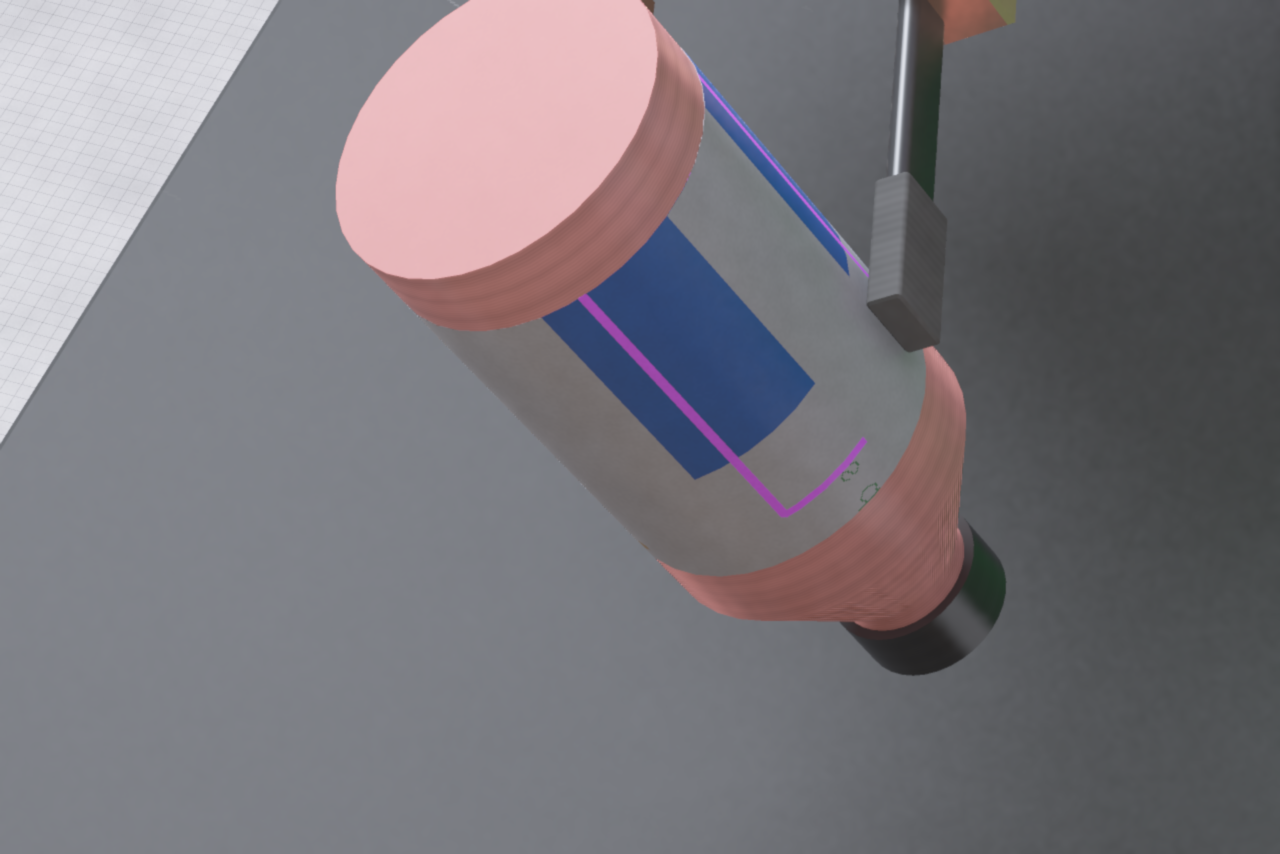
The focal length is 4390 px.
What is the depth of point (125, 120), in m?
2.19
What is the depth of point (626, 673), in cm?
96.5
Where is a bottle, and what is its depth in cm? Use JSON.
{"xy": [671, 321], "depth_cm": 71.4}
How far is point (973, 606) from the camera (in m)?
0.80
